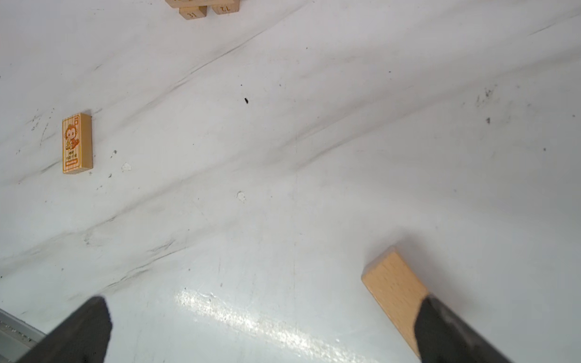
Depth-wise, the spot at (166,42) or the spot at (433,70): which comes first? The spot at (433,70).
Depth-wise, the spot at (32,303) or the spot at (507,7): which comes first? The spot at (507,7).
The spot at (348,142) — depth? 262 mm.
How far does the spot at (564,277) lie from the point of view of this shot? 223 mm.
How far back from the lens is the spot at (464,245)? 238 mm.
